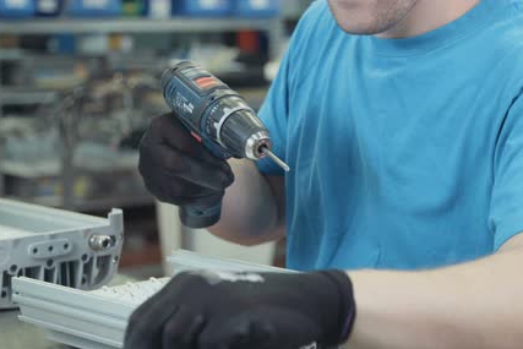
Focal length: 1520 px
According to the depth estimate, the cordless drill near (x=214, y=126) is 5.1 feet from the camera.
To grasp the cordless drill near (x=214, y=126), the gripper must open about 0.2 feet.
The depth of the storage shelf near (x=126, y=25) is 15.8 feet.
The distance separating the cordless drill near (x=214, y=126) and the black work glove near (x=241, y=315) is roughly 1.3 feet.
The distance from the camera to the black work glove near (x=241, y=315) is 4.0 feet.
